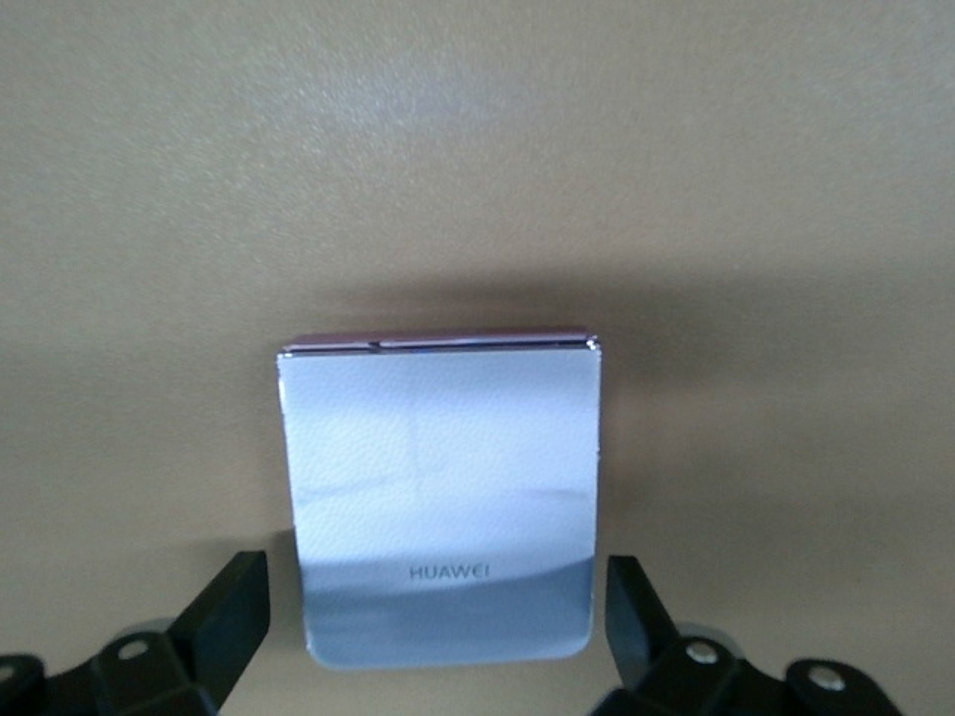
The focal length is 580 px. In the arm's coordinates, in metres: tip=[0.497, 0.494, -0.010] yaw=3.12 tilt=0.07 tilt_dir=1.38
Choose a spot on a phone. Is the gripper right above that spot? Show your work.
Phone: pixel (442, 446)
Spot straight below the gripper: (443, 570)
Offset right in the picture ≈ 0.002 m
Offset up in the picture ≈ 0.045 m
Picture right, in the arm's axes = (cos(yaw), sin(yaw)) = (cos(3.12), sin(3.12)) = (-1.000, 0.022)
Picture up, in the arm's axes = (-sin(yaw), cos(yaw)) = (-0.022, -1.000)
Move = offset right × picture right + offset up × picture up = 0.002 × (-1.000, 0.022) + 0.045 × (-0.022, -1.000) = (-0.003, -0.045) m
Goal = tip + move = (0.497, 0.494) + (-0.003, -0.045) = (0.494, 0.449) m
Length of the move = √((-0.003)² + (-0.045)²) = 0.045 m
Lined up (within 0.02 m)? 0.045 ≥ 0.02, so no
